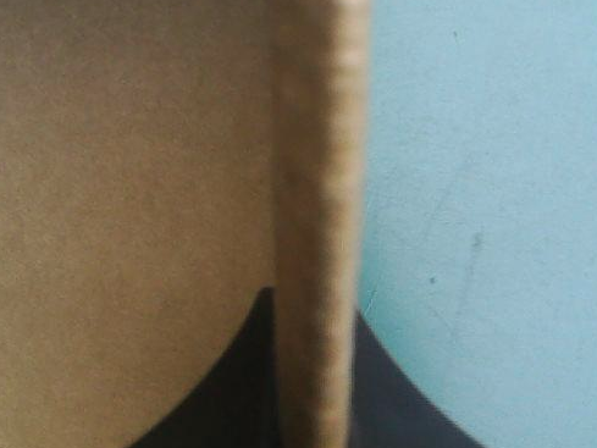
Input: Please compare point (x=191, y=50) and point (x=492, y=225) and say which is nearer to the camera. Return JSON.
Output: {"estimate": "point (x=191, y=50)"}
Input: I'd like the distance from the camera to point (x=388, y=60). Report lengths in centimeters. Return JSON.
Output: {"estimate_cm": 41.4}
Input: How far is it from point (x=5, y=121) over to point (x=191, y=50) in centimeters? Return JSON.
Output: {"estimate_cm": 6.0}
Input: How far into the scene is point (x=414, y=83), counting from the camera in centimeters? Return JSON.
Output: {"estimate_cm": 40.9}
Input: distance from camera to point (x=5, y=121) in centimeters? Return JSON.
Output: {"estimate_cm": 17.7}
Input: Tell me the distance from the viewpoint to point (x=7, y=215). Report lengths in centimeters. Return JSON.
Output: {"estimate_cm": 18.6}
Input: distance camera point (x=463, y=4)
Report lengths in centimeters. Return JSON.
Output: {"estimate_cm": 41.4}
